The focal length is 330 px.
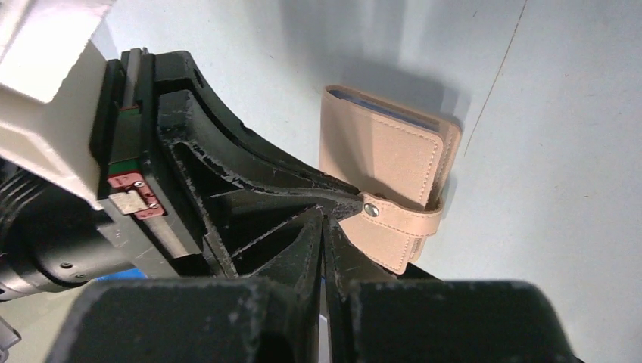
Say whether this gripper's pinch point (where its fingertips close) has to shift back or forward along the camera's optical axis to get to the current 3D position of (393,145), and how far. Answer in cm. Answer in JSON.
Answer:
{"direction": "forward", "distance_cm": 1.9}

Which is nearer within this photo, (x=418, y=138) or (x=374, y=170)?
(x=418, y=138)

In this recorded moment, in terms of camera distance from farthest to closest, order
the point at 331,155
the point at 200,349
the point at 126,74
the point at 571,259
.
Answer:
the point at 331,155 > the point at 571,259 > the point at 126,74 > the point at 200,349

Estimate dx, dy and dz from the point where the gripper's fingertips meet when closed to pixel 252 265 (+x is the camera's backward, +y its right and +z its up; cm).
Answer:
(-2.0, -3.7, -2.6)

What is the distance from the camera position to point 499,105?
0.457 ft

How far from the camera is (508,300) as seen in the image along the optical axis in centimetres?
3.3

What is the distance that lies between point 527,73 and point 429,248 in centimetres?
11.5

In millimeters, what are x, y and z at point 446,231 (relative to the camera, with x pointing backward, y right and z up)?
(-190, 72, -28)

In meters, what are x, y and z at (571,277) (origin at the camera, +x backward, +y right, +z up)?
(-0.155, 0.120, -0.045)

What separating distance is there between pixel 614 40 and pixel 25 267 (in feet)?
0.709

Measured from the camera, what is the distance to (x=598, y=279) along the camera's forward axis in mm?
148

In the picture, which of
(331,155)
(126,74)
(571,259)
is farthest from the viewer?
(331,155)

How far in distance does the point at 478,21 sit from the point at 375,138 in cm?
6.9

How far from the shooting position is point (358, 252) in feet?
0.317

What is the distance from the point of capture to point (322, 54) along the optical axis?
18.5cm

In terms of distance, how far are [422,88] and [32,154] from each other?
0.484 ft

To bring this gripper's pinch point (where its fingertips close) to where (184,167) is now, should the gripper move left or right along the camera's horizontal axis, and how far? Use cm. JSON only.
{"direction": "left", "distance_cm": 4.5}

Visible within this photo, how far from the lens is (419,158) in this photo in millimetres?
162

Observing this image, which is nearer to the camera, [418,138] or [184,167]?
[184,167]

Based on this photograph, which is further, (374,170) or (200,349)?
(374,170)

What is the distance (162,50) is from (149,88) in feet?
0.747

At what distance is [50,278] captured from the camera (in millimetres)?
119

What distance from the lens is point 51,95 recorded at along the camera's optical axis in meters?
0.073

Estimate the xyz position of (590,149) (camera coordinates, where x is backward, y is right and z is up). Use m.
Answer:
(-0.126, 0.104, 0.013)

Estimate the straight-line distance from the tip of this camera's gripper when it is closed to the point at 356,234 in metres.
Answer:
0.072

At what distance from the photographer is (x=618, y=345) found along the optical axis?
6.16 inches

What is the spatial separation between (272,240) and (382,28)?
120mm
